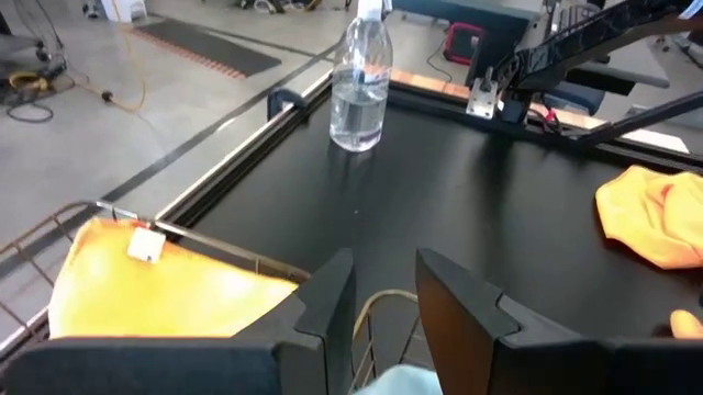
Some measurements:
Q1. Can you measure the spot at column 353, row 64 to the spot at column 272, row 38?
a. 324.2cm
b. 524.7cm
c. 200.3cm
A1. a. 324.2cm

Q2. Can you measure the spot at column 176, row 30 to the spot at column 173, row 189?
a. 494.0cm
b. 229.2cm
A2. b. 229.2cm

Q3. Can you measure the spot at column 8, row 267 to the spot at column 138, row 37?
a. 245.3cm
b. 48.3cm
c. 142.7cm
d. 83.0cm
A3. a. 245.3cm

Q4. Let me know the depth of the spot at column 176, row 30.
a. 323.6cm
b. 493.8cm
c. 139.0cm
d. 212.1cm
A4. a. 323.6cm

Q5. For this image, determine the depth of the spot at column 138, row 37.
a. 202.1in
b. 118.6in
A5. b. 118.6in

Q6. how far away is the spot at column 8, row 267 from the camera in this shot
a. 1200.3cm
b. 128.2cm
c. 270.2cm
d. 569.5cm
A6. b. 128.2cm

